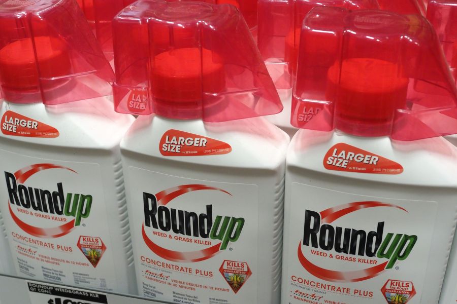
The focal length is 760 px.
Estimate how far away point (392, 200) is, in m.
0.533
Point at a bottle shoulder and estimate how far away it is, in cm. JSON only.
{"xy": [209, 138], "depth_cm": 55.0}
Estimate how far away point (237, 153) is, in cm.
54.7
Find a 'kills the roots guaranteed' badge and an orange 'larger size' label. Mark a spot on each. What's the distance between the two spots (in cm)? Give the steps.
'kills the roots guaranteed' badge: pixel (235, 273), depth ≈ 59.1 cm
Orange 'larger size' label: pixel (359, 161), depth ≈ 52.8 cm
Offset across the image ≈ 12.2 cm
Depth offset = 59.1 - 52.8 = 6.3 cm
Distance = sqrt(offset across the image^2 + depth offset^2) = sqrt(12.2^2 + 6.3^2) = 13.7 cm
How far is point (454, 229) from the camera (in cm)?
54.5
